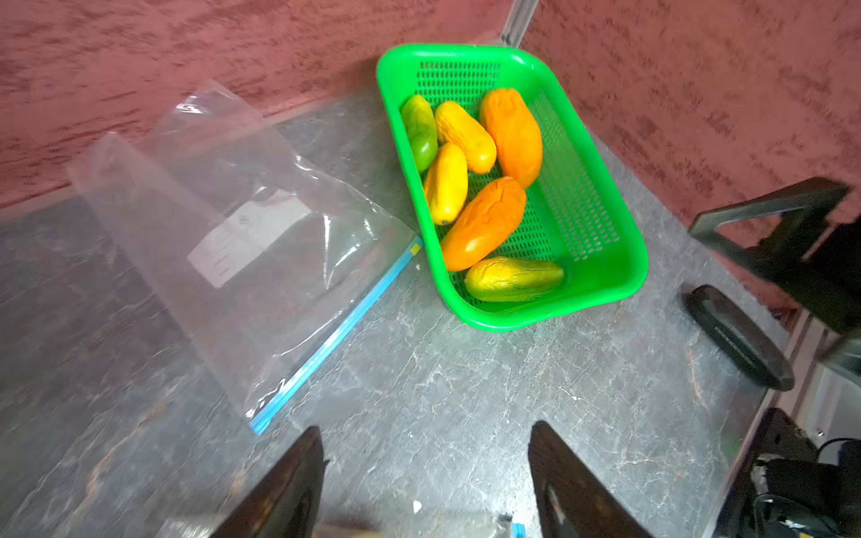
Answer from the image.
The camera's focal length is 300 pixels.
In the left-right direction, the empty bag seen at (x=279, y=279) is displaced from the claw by 17.2 centimeters to the left.
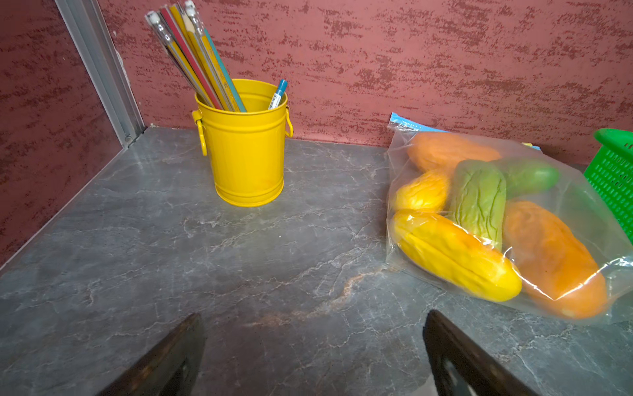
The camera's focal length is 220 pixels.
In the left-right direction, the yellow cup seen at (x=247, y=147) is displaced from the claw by 6.9 centimeters to the left.
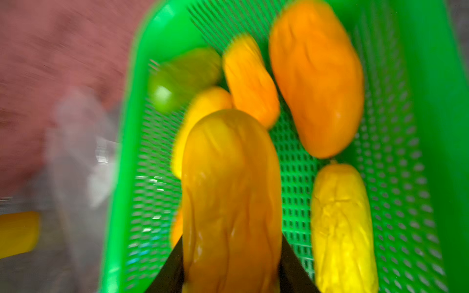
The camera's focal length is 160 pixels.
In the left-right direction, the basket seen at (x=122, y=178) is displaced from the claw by 12.0 centimeters to the left.
